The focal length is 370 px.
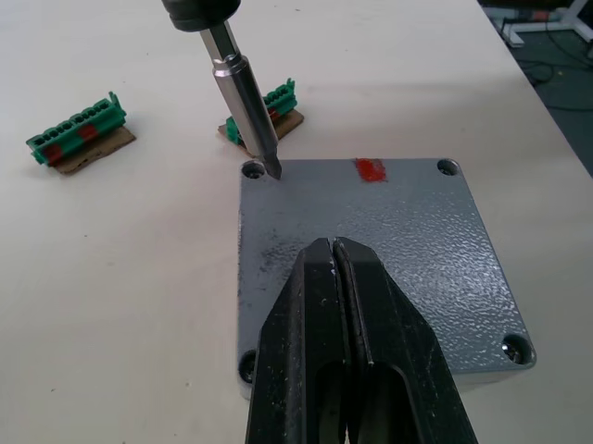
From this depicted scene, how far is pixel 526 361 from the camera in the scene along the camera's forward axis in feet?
0.305

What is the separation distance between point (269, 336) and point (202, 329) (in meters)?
0.075

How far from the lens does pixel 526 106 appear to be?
223mm

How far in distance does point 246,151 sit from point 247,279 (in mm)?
109

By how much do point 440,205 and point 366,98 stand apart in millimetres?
122

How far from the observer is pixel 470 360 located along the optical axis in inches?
3.61

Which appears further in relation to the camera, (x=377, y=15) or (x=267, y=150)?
(x=377, y=15)

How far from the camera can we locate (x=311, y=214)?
10.9 cm

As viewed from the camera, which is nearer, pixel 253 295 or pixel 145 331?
pixel 253 295

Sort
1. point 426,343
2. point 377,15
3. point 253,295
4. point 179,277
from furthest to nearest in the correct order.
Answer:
1. point 377,15
2. point 179,277
3. point 253,295
4. point 426,343

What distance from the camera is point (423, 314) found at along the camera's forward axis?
9.4cm

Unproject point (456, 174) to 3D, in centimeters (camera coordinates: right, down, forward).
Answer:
(5.4, -1.6, 12.4)

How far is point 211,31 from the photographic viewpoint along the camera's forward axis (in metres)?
0.080

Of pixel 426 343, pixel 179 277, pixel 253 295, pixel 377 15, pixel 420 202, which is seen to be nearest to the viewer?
pixel 426 343

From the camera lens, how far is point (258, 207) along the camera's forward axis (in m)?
0.109

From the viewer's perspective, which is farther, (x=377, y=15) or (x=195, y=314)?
(x=377, y=15)

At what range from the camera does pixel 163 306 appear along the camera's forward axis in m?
0.137

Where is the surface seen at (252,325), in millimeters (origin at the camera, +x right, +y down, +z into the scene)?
(-11, 24, 85)

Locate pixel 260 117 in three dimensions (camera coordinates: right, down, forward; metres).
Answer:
(-0.010, -0.029, 0.102)

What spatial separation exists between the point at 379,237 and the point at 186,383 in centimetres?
8.1

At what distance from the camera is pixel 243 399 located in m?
0.121

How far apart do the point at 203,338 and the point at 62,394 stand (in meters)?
0.048

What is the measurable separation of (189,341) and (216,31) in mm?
101
